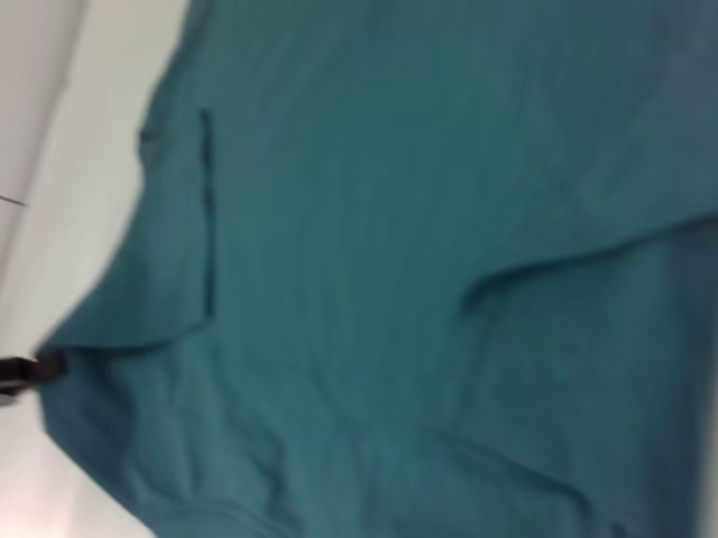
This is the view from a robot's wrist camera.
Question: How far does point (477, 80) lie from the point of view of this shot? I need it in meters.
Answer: Roughly 0.347 m

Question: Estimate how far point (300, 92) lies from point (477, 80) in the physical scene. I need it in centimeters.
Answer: Roughly 15.6 cm

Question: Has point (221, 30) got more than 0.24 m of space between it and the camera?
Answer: Yes

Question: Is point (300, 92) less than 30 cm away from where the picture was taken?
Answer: No

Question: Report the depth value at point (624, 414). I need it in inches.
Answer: Roughly 9.8 in

